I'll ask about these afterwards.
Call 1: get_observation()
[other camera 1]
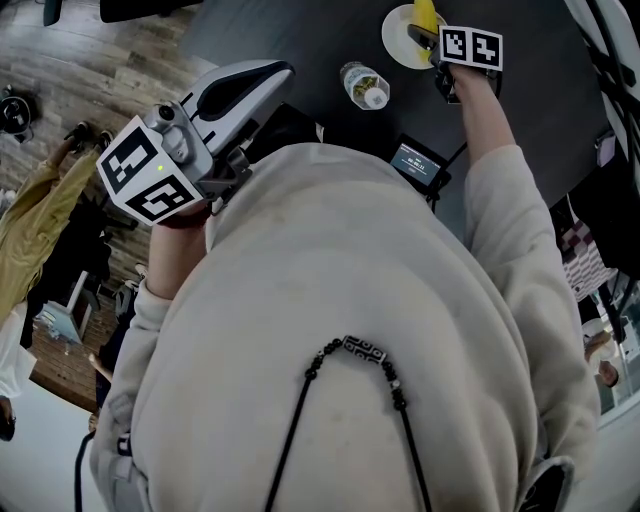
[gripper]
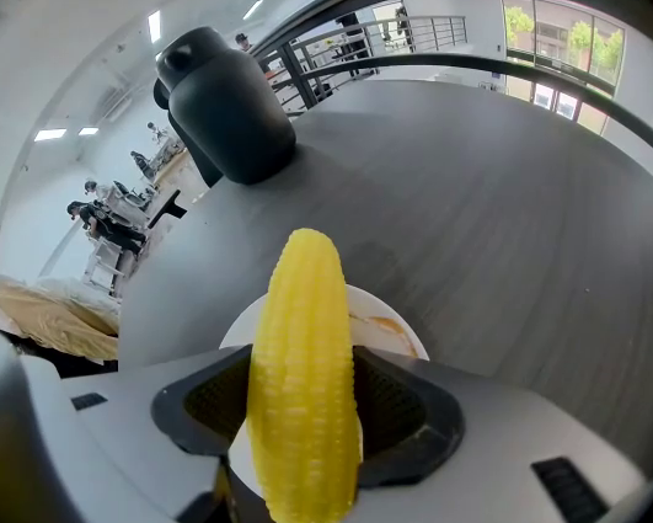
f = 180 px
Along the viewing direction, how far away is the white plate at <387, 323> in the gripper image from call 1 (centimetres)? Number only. 9.4
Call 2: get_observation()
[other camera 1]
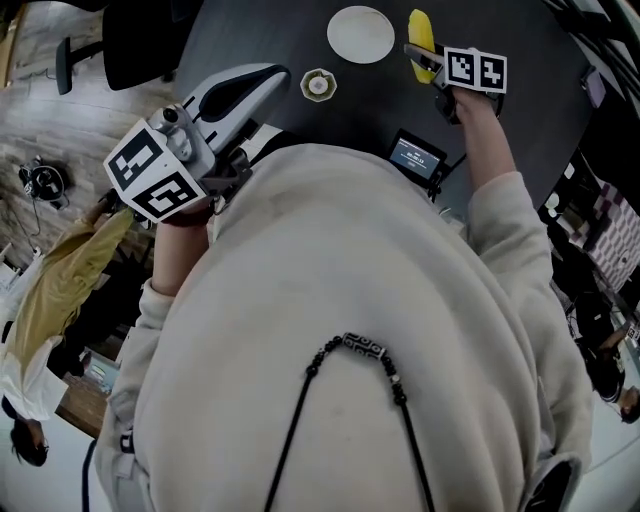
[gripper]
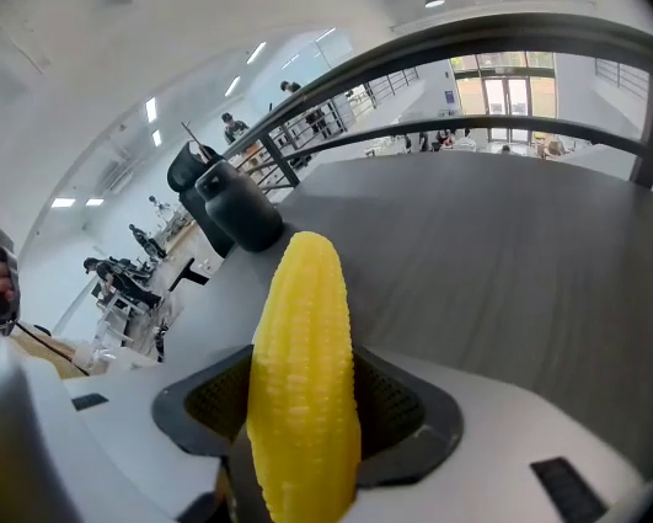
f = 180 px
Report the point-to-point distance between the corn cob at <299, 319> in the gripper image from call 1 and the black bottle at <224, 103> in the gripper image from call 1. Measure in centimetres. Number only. 22.2
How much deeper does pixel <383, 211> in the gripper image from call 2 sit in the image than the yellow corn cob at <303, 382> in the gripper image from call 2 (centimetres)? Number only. 19.6
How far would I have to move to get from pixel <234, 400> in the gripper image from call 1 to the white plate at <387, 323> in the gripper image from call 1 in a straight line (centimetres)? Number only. 8.3
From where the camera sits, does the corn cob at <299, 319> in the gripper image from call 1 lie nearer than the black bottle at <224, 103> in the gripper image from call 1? yes
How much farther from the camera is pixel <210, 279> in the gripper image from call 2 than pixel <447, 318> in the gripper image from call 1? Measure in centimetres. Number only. 28.6
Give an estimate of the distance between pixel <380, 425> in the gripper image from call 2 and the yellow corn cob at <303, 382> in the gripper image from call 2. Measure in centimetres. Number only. 4.1
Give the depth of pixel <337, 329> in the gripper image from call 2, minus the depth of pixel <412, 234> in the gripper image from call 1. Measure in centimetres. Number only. -3.1
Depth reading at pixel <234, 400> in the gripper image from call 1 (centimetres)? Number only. 6.5
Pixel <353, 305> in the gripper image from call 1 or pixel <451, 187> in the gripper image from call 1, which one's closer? pixel <353, 305> in the gripper image from call 1
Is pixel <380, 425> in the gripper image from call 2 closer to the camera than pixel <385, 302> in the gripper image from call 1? yes
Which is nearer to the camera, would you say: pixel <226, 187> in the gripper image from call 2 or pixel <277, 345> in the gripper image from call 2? pixel <277, 345> in the gripper image from call 2
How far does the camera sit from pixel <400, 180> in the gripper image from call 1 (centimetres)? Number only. 14.7
